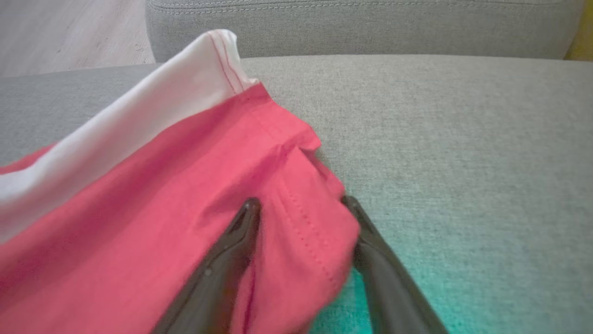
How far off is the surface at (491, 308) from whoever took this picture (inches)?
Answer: 3.2 in
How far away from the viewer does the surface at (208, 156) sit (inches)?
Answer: 4.4 in
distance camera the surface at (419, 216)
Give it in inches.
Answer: 3.8 in
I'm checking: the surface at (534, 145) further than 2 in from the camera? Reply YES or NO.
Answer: YES
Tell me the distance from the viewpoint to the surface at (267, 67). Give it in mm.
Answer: 160 mm
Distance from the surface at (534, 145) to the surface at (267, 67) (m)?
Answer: 0.163 m
